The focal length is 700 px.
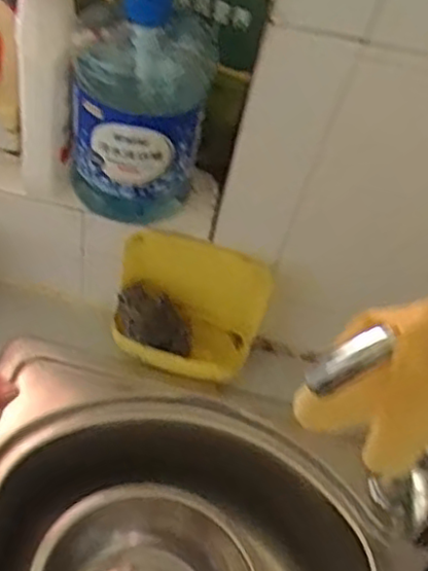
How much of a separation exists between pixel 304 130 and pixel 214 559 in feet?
1.49

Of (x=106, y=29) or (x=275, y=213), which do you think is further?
(x=275, y=213)

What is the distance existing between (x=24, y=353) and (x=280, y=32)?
435 mm

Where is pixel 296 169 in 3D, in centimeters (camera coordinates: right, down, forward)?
(6.7, -9.6, 61.4)

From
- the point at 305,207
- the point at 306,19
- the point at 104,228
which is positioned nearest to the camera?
the point at 306,19

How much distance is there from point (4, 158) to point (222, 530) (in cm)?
46.0

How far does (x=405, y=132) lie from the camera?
0.55 metres

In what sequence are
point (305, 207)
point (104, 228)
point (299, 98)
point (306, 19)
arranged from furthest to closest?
point (104, 228) > point (305, 207) > point (299, 98) > point (306, 19)

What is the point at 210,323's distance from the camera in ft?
2.60

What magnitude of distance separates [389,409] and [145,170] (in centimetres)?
30.4

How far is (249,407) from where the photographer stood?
776mm

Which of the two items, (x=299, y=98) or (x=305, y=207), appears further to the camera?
(x=305, y=207)

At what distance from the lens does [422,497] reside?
648mm

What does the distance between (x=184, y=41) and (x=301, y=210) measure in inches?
6.95

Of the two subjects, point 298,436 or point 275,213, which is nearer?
point 275,213

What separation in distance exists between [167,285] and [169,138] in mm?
189

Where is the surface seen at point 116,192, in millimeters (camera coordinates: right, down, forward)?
(-94, -87, 668)

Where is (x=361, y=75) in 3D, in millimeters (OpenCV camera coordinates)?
(102, -148, 530)

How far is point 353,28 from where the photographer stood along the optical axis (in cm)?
50.7

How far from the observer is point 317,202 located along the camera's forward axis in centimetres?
62.8

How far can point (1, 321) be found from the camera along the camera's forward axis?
0.86 meters

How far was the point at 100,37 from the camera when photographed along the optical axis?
582 mm

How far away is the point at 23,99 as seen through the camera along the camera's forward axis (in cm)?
65.4
